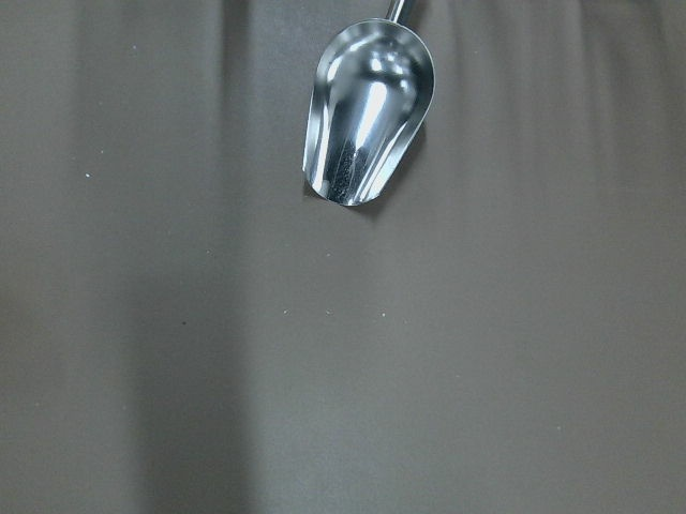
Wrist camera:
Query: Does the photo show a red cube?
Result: no
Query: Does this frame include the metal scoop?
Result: yes
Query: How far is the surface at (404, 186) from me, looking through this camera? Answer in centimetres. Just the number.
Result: 43.1
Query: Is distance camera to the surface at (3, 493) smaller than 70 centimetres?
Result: yes
